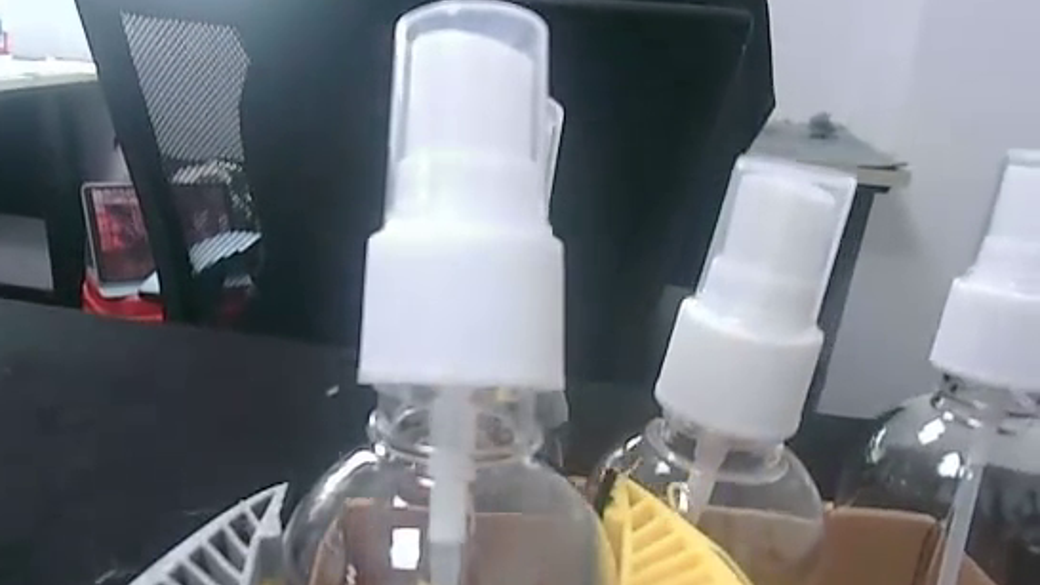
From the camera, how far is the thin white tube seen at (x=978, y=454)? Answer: 15.7 centimeters.
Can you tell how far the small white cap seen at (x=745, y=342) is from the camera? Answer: 13.3 centimeters.
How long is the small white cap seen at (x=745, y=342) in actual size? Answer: 4.3 centimeters.
